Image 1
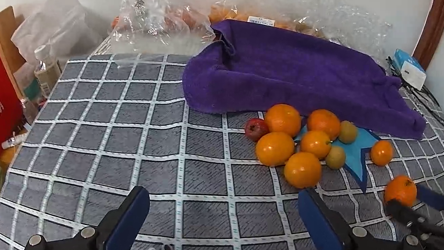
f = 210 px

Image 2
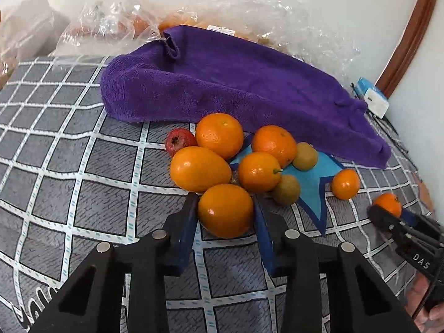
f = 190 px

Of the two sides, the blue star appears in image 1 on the right.
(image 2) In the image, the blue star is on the right.
